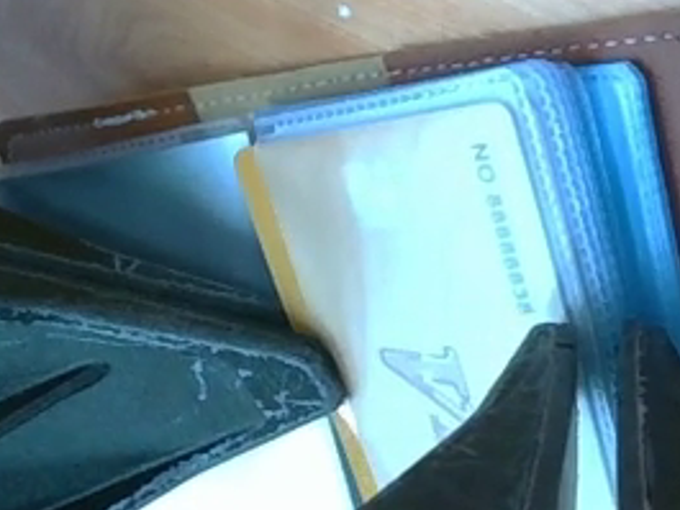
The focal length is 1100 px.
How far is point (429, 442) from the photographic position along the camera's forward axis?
176 millimetres

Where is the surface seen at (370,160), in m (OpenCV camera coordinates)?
(0.005, -0.013, 0.159)

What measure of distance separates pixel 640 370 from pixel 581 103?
38 millimetres

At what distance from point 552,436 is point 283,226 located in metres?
0.083

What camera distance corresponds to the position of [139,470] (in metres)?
0.193

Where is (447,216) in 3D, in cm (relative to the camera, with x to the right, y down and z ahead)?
(1.5, -0.5, 15.4)

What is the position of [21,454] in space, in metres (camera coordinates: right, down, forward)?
(-0.049, 0.032, 0.194)

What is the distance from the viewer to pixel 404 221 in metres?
0.160

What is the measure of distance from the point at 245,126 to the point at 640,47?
0.069 meters

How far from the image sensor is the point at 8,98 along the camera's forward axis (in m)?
0.251

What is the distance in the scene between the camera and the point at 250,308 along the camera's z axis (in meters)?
0.187

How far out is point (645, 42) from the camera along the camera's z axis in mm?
134

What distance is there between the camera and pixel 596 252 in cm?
14.1

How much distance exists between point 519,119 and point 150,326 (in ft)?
0.228

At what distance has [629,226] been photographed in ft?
0.459

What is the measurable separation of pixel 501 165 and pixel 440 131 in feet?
0.033

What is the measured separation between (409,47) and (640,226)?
0.048 m

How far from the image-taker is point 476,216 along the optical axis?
15.0 cm
